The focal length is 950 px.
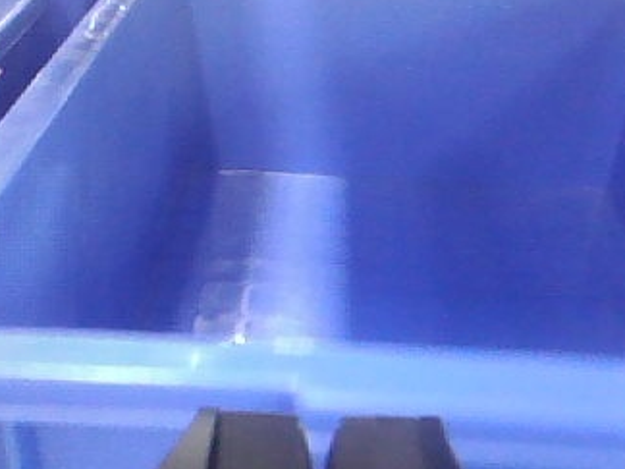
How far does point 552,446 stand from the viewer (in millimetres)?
227

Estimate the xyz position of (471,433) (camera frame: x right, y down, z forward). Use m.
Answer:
(0.038, 0.047, 0.226)

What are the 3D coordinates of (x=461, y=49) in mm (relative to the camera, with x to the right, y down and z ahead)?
(99, -123, 638)

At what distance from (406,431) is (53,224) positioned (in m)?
0.270

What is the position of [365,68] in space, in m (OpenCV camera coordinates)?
(0.035, -0.111, 0.642)

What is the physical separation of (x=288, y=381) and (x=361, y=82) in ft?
1.445

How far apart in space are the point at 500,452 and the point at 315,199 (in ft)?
1.407

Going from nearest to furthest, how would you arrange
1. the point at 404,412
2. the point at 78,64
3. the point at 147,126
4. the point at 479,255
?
the point at 404,412 → the point at 78,64 → the point at 147,126 → the point at 479,255

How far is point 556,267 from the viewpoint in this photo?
0.588 m

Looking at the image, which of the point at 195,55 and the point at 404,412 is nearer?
the point at 404,412

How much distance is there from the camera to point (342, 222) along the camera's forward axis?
0.624 m

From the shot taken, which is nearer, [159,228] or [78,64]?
[78,64]

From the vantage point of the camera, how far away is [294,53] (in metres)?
0.635

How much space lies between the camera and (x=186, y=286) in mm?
545

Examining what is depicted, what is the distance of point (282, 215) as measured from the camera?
627 mm

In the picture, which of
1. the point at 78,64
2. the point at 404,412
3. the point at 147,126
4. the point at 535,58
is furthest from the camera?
the point at 535,58

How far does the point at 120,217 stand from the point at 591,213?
0.341m

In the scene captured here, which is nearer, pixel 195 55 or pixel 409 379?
pixel 409 379

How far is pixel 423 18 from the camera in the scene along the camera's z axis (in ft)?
2.062

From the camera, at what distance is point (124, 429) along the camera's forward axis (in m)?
0.242

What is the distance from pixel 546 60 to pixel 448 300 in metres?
0.195

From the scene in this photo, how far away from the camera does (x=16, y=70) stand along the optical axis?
47.0cm

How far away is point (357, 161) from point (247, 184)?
0.079 metres
